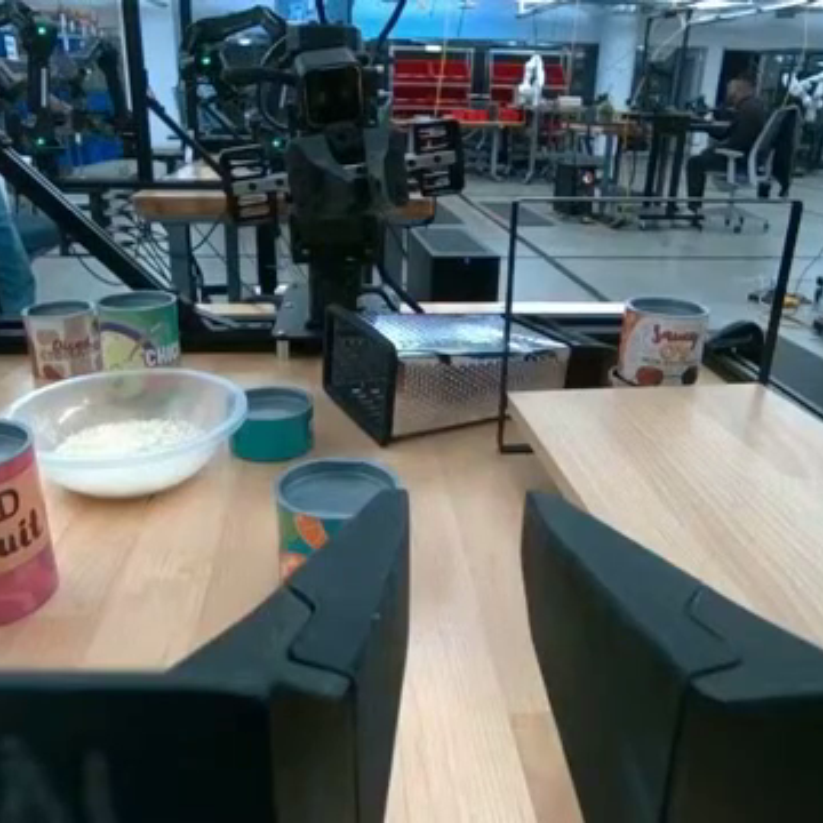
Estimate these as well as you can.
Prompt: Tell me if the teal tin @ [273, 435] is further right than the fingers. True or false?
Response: false

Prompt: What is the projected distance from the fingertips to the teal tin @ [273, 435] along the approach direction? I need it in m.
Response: 0.384 m

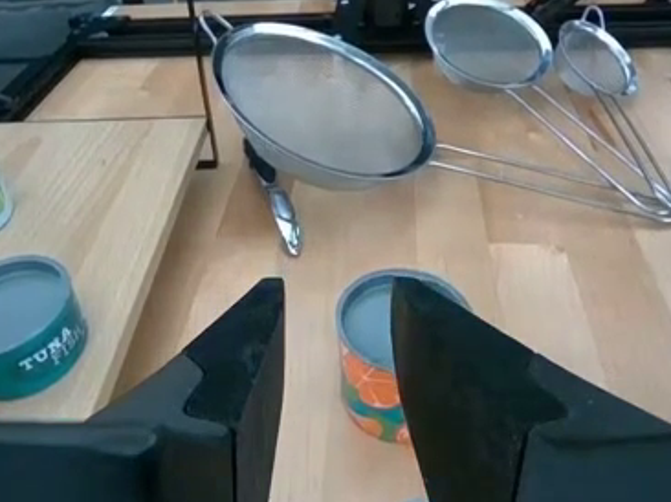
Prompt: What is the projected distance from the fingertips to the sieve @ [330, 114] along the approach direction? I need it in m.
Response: 0.372 m

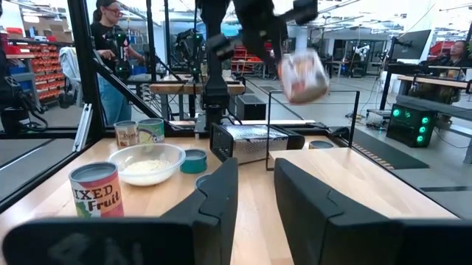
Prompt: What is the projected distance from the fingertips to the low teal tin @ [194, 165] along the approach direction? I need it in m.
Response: 0.367 m

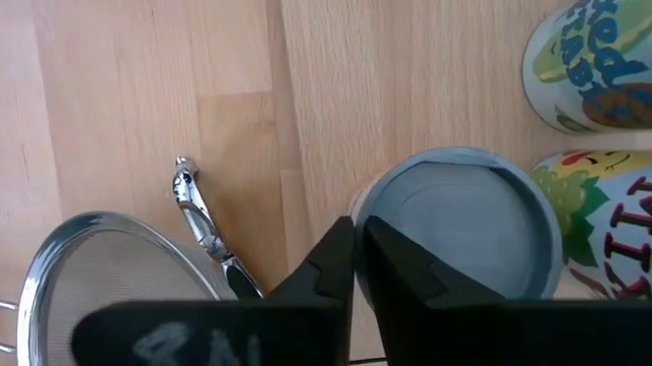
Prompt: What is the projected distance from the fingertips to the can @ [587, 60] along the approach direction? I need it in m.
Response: 0.030 m

